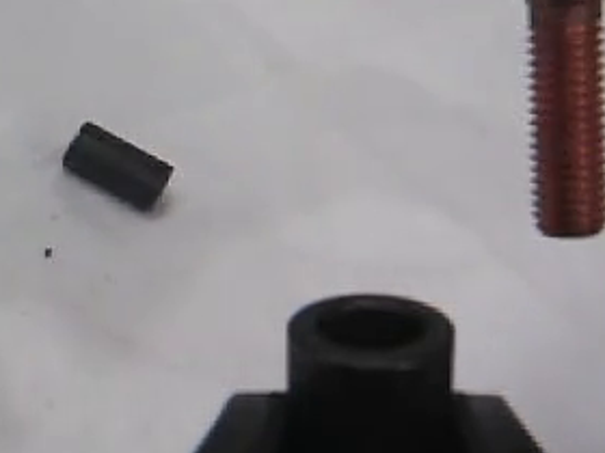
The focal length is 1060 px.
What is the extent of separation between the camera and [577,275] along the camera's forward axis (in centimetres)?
45.1

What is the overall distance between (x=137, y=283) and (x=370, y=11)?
0.261 metres

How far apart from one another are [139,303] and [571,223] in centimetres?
18.9

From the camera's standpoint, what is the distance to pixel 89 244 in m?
0.336

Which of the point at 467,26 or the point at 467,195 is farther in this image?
the point at 467,26

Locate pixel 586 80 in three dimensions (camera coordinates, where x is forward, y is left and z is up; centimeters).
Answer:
(15.7, -4.2, 2.2)

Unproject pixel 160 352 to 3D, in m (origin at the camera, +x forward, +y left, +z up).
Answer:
(0.317, 0.041, -0.037)

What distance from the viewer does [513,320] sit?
1.334 ft

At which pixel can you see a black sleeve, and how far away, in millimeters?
(372, 426), 103 millimeters

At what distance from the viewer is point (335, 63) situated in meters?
0.486

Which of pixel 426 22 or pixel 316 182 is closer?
pixel 316 182

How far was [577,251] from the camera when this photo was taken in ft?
1.521

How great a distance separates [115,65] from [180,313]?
0.121 metres

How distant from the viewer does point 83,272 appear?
326 millimetres

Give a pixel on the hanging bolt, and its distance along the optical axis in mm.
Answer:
(567,78), 156 mm

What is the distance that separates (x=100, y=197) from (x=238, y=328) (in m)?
0.064

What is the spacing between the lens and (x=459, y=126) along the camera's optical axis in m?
0.498

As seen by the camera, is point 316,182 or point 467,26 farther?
point 467,26

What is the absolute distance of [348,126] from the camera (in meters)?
0.454
